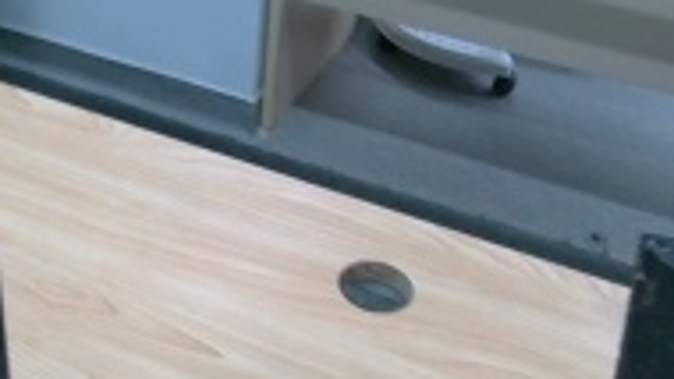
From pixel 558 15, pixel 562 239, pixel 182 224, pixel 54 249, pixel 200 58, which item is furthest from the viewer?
pixel 200 58

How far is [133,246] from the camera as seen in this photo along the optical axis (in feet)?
1.66

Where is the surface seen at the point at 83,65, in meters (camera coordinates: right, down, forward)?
(-0.584, -0.285, 1.727)

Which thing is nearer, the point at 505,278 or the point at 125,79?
the point at 505,278

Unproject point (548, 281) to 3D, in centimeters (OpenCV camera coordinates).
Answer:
(14.1, 6.3, 53.9)

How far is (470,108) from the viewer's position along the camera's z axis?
192.1cm

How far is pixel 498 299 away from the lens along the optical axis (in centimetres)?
51.8

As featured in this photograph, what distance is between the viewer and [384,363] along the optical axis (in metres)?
0.46

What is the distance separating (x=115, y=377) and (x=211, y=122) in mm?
1318

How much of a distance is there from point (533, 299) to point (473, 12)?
1.02 m

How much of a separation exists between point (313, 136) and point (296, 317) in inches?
49.75

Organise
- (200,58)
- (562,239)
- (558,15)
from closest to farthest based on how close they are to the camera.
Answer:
(558,15), (562,239), (200,58)

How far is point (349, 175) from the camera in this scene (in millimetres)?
1624

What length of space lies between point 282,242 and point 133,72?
128.5cm

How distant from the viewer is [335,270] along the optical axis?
20.30 inches

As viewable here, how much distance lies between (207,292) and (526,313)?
20.6 centimetres

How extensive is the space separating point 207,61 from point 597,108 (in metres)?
0.99

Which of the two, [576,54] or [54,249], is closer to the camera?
[54,249]

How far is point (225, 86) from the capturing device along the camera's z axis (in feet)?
5.50

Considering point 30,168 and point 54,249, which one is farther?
point 30,168

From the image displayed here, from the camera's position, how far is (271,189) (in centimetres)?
58.0

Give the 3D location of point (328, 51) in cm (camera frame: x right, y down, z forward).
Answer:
(-2.8, -34.4, 195.7)

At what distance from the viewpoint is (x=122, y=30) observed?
5.445 ft
